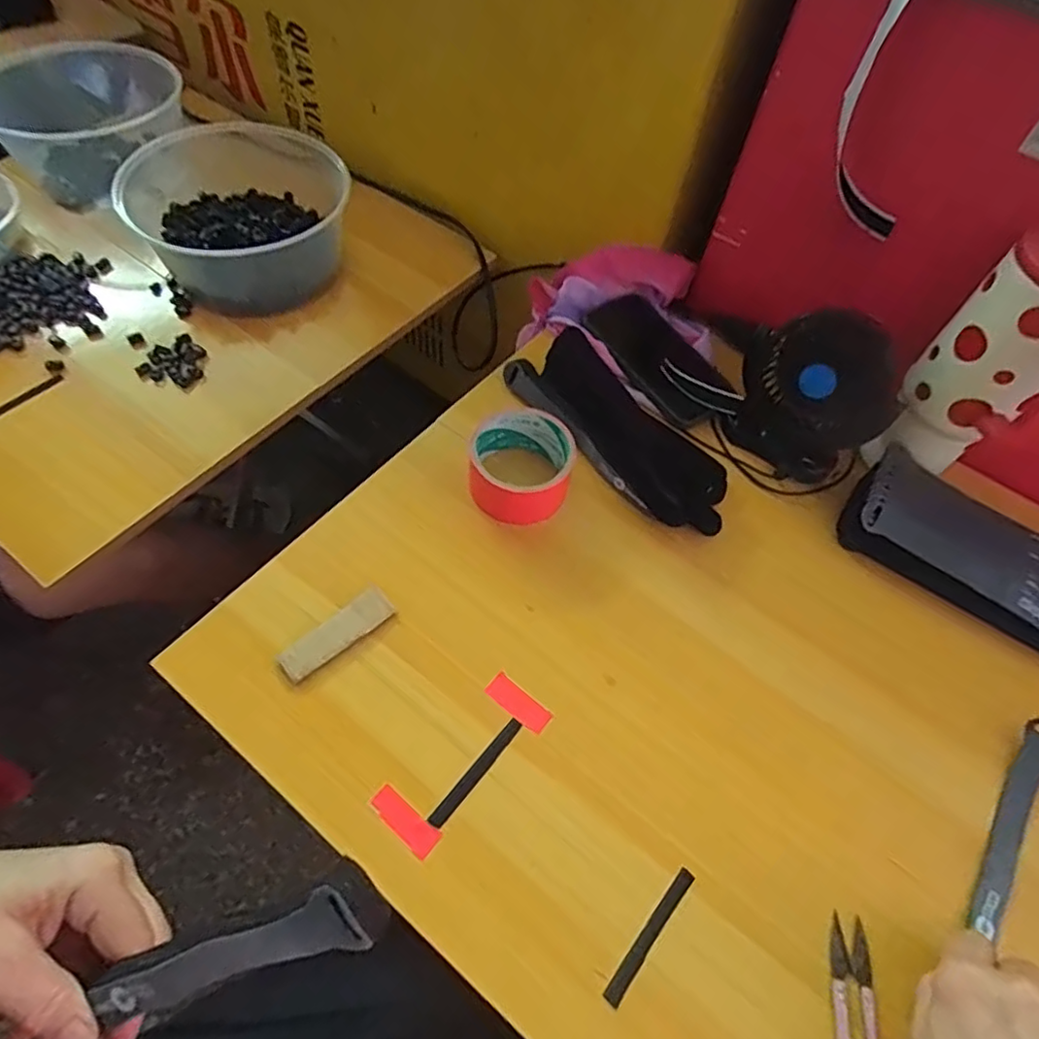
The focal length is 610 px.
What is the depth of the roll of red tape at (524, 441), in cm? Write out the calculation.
Edge pixels: (525, 407), (524, 526)
Actual size ≈ 9.8 cm
Size in pixels = √((525 − 524)² + (526 − 407)²) = 119 px
Depth = focal length × actual size / size in pixels = 610 × 9.8 / 119 = 50.2 cm
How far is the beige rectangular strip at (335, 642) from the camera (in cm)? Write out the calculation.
Edge pixels: (283, 674), (387, 598)
Actual size ≈ 9.3 cm
Size in pixels = √((387 − 283)² + (674 − 598)²) = 129 px
Depth = focal length × actual size / size in pixels = 610 × 9.3 / 129 = 44.0 cm
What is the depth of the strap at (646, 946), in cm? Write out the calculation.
Edge pixels: (688, 870), (607, 1003)
Actual size ≈ 9.3 cm
Size in pixels = √((688 − 607)² + (1003 − 870)²) = 156 px
Depth = focal length × actual size / size in pixels = 610 × 9.3 / 156 = 36.4 cm
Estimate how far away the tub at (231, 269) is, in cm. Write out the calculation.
Edge pixels: (111, 197), (350, 197)
Actual size ≈ 26.8 cm
Size in pixels = 350 − 111 = 239 px
Depth = focal length × actual size / size in pixels = 610 × 26.8 / 239 = 68.4 cm
